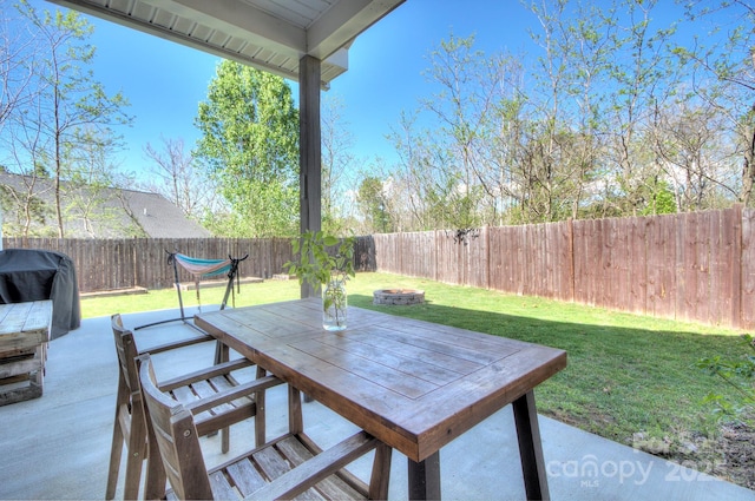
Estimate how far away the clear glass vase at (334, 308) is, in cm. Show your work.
Opposite edges: (334, 279), (334, 331)
Real span: about 21.3 cm
Span in the image = 331 - 279 = 52 px
Focal length: about 330 px
Depth = focal length * real span / span in the image = 330 * 21.3 / 52 = 135.2 cm
